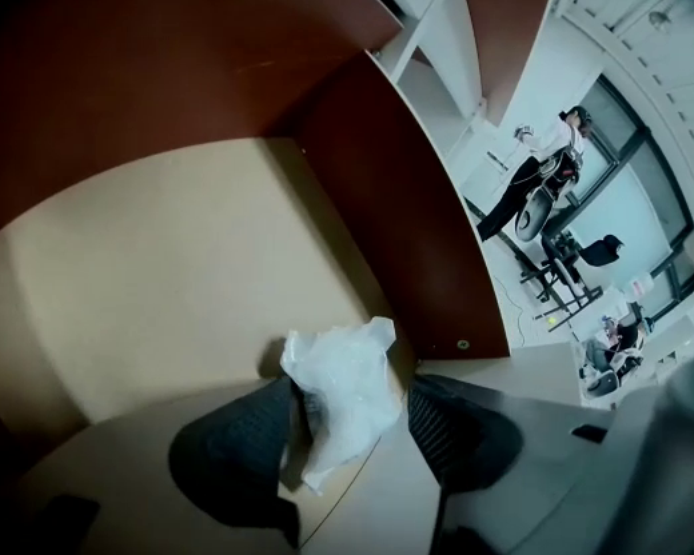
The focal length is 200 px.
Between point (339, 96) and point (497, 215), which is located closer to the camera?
point (339, 96)

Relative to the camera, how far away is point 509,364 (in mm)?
158

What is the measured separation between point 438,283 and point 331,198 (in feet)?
0.413

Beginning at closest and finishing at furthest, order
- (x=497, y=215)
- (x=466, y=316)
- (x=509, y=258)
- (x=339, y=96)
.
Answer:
(x=339, y=96) < (x=466, y=316) < (x=497, y=215) < (x=509, y=258)

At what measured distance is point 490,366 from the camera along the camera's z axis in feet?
0.555

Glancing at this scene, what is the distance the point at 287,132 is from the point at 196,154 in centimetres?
8.3

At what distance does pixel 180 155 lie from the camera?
10.2 cm

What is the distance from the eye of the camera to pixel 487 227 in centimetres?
159.1

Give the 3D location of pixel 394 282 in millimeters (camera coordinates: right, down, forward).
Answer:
(47, 5, 197)

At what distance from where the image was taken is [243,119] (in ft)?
0.370

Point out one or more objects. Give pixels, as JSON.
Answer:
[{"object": "desk drawer", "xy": [150, 290]}]

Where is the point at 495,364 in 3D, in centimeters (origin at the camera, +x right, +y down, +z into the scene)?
(15.1, 8.9, 16.7)

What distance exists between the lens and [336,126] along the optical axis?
0.142 meters

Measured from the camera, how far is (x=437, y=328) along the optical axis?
197 mm

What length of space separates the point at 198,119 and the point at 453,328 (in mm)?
265

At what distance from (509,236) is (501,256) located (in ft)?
2.198

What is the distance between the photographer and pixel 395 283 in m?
0.196

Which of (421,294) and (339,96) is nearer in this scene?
(339,96)
